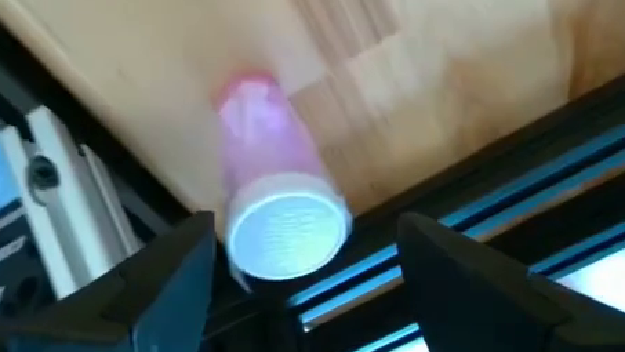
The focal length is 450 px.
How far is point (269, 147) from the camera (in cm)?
10.7
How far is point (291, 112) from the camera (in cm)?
13.6
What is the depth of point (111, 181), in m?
0.147
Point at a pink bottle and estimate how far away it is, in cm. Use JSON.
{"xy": [289, 211], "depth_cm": 9.2}
